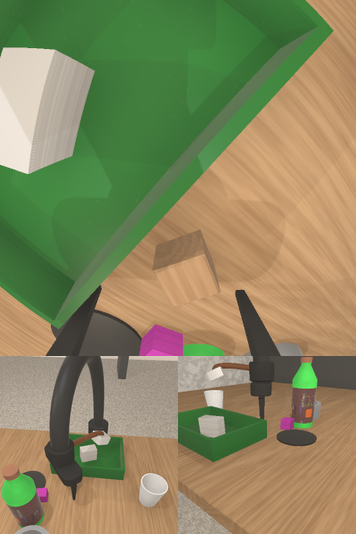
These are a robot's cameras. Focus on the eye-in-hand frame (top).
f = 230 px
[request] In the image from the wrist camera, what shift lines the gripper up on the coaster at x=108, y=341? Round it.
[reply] 6 cm left; 8 cm down
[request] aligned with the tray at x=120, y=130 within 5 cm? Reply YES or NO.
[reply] NO
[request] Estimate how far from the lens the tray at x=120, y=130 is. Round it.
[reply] 12 cm
